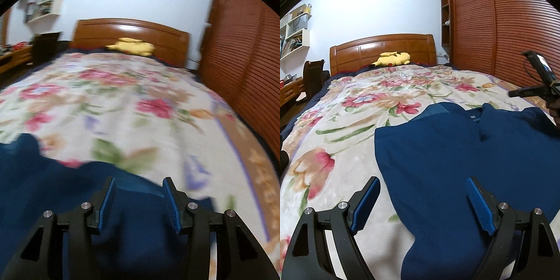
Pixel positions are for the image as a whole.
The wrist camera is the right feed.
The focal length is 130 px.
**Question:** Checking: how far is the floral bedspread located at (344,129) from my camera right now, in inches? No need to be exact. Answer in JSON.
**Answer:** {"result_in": 13}

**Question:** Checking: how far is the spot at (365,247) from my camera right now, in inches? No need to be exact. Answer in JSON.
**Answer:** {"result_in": 4}

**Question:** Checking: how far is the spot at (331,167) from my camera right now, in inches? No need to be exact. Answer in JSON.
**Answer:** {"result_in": 8}

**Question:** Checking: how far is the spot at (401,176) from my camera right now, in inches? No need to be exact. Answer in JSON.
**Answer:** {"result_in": 7}

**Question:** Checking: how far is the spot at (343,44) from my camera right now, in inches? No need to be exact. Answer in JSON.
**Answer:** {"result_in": 45}

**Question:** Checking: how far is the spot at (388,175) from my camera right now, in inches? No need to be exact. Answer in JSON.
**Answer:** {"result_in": 7}

